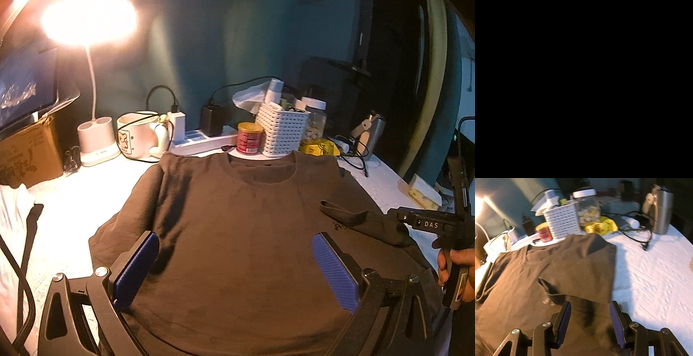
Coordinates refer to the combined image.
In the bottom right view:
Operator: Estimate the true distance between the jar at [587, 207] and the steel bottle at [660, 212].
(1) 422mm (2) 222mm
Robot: 2
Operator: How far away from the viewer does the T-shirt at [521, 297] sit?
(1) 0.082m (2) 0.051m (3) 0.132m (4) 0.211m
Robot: 4
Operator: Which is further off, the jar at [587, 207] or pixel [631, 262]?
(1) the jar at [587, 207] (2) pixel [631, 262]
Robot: 1
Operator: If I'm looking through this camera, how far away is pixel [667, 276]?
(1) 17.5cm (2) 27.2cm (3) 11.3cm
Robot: 1
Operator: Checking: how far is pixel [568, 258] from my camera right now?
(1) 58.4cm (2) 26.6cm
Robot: 2
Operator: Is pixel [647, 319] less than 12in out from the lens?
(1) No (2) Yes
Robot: 2
